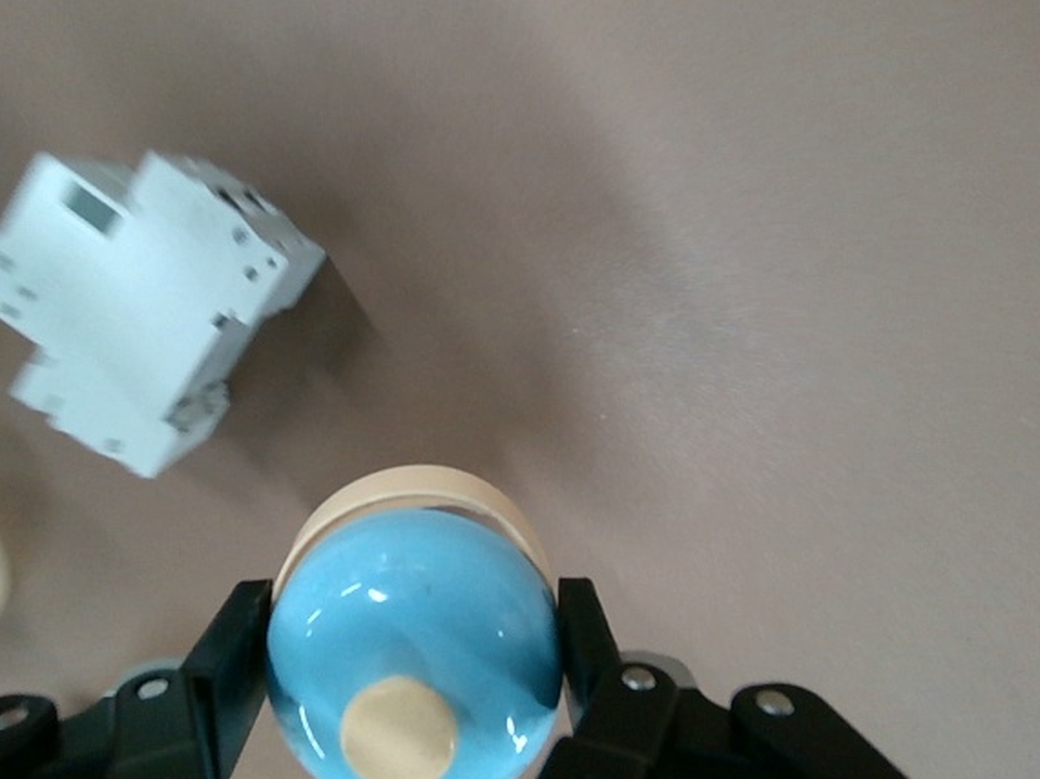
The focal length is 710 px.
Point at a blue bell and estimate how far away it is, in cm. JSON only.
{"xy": [413, 641], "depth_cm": 12.1}
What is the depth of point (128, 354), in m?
0.18
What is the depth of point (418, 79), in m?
0.20
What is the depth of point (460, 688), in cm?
12.0
